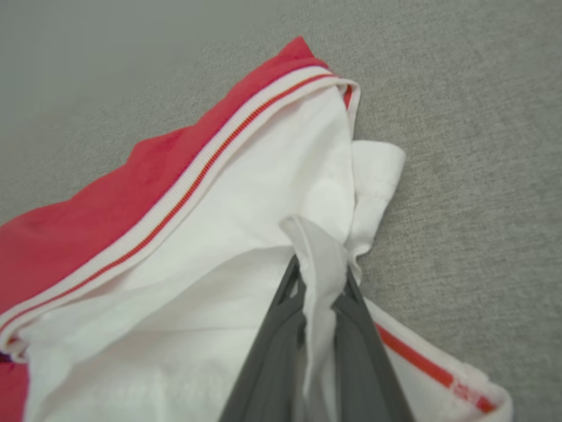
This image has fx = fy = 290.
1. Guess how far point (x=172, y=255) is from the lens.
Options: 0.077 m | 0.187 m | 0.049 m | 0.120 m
0.120 m
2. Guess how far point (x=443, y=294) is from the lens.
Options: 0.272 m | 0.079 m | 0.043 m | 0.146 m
0.079 m
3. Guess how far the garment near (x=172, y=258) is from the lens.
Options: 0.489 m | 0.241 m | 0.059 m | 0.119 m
0.119 m
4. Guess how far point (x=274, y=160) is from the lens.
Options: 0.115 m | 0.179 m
0.115 m
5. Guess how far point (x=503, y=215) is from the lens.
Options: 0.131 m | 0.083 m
0.083 m
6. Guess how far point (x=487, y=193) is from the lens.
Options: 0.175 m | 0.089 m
0.089 m
